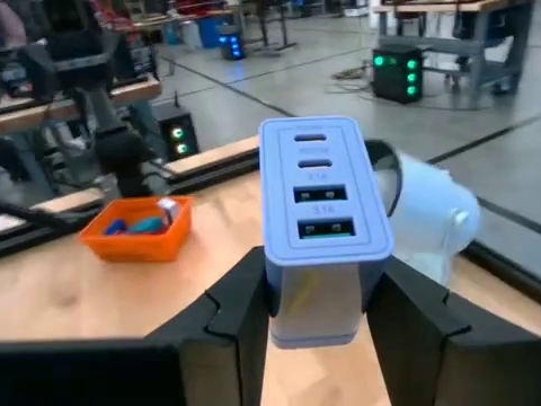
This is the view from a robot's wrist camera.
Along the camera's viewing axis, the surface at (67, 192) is 206 cm out.
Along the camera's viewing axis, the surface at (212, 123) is 373 cm out.
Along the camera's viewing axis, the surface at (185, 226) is 60 cm out.
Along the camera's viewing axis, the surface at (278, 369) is 38 cm out.
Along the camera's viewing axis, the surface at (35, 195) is 279 cm out.
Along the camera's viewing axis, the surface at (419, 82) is 337 cm out.
